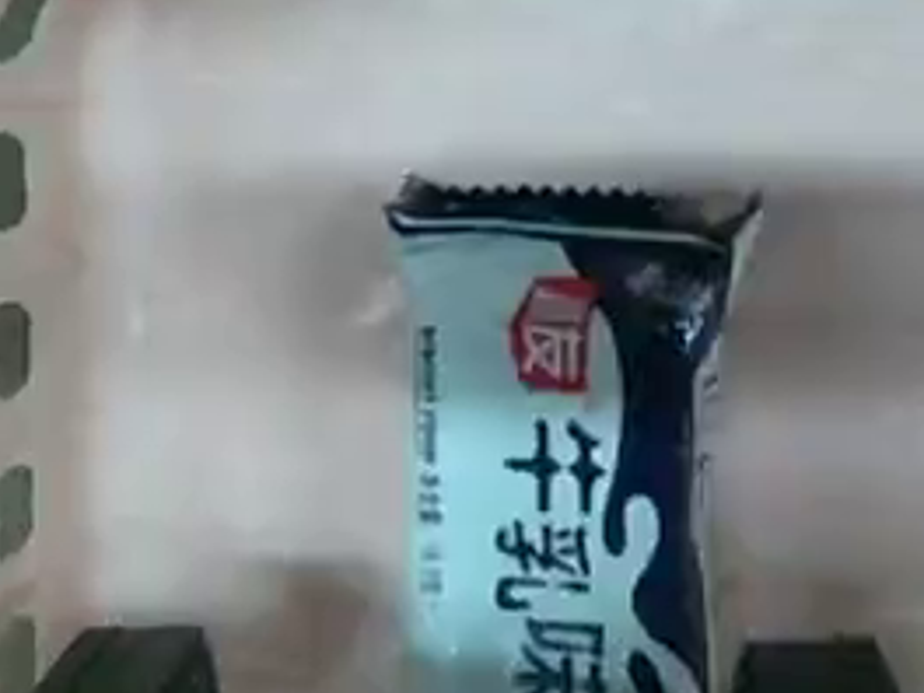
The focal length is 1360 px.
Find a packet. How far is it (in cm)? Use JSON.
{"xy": [568, 313], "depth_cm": 17.0}
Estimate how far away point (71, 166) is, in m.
0.187
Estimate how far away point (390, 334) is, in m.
0.192
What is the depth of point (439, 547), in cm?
17.5
